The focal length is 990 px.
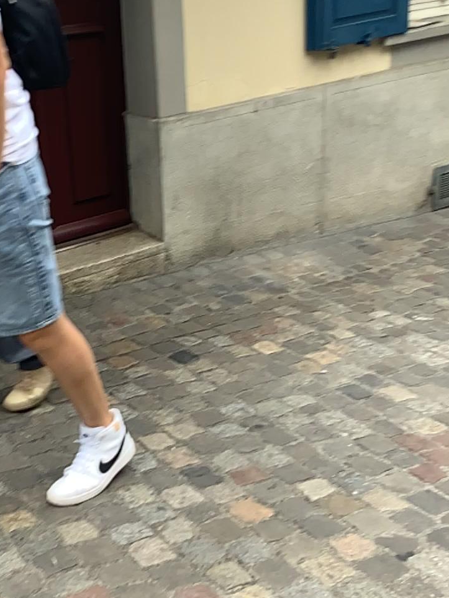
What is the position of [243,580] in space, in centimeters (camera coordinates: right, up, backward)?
(4, -63, -220)

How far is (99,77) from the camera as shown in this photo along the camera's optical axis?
386cm

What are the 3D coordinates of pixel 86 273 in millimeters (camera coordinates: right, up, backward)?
(-551, 101, -3915)

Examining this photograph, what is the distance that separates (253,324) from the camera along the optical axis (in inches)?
144

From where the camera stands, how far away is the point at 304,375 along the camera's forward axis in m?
3.24

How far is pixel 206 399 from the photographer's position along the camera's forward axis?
3064 millimetres

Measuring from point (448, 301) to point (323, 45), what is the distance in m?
1.33

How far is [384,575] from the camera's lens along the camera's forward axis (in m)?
2.24

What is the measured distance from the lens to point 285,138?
4454 millimetres

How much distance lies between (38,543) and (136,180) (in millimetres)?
2048

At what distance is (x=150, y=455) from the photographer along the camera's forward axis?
2.72 metres

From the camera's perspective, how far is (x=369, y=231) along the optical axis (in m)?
4.76

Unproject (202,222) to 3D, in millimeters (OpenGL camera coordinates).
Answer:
(-95, 323, -4196)

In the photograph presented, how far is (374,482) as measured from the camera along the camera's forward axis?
263cm
